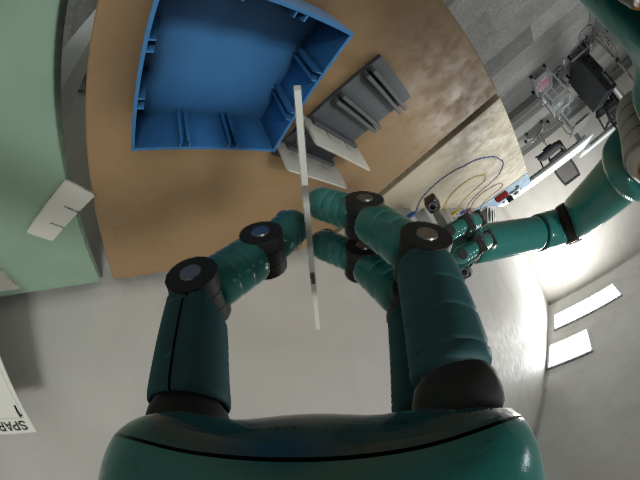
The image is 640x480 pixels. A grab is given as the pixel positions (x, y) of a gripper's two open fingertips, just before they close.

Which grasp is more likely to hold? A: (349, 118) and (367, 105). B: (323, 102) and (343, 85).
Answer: A

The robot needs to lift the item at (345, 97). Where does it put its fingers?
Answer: [[347, 120], [369, 102]]

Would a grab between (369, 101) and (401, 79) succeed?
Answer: Yes

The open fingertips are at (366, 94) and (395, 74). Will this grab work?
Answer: Yes

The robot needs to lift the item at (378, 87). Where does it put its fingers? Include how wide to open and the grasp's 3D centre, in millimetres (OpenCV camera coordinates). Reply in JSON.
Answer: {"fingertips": [[374, 98], [396, 81]], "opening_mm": 36, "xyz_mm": [79, -182, 275]}

